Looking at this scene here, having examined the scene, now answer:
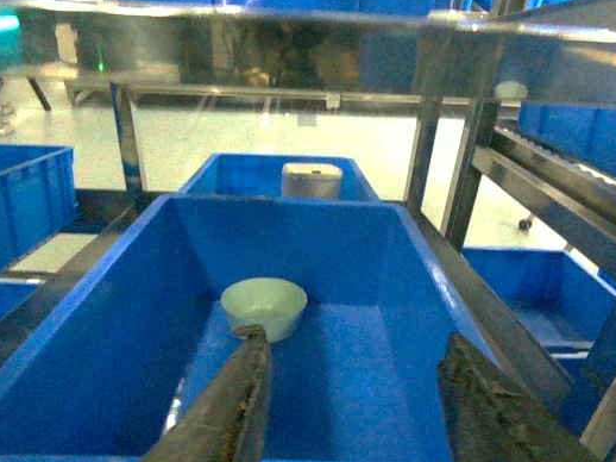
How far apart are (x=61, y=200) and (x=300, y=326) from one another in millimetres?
656

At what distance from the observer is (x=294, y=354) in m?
0.626

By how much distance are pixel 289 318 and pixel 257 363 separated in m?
0.543

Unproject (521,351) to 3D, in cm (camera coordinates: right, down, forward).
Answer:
(27.6, 15.7, 61.1)

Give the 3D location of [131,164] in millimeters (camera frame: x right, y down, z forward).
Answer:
(-385, -144, 1040)

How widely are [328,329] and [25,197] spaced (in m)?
0.630

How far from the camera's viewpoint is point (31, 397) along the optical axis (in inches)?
12.89

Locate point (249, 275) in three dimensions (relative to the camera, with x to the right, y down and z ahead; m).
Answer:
(-0.090, 0.068, 0.723)

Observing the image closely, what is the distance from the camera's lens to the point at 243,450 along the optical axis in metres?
0.080

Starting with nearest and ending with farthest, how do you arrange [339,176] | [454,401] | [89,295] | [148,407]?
[454,401], [89,295], [148,407], [339,176]

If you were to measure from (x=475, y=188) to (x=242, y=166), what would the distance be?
1.693 feet

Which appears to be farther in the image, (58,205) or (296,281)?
(58,205)

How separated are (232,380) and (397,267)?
567 mm

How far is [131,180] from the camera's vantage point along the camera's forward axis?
41.06 inches

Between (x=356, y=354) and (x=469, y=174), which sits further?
(x=469, y=174)

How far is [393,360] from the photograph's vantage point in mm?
619

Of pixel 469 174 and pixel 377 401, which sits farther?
pixel 469 174

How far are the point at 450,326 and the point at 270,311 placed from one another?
13.38 inches

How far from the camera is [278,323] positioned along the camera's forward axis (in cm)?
61.6

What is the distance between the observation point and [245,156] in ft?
3.511

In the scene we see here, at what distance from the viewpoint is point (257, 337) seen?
3.73 inches

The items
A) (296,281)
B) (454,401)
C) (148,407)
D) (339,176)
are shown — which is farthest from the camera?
(339,176)

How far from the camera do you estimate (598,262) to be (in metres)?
0.581
